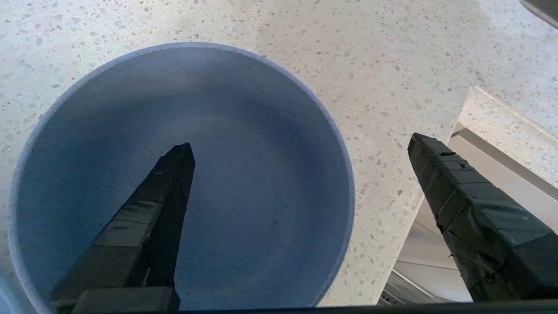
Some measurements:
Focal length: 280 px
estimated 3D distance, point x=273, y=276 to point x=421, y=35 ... 22.0 cm.
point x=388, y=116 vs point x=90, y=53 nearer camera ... Point x=90, y=53.
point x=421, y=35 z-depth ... 23.1 cm.
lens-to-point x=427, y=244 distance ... 55.0 cm.
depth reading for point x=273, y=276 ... 14.3 cm.
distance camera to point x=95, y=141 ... 13.4 cm.
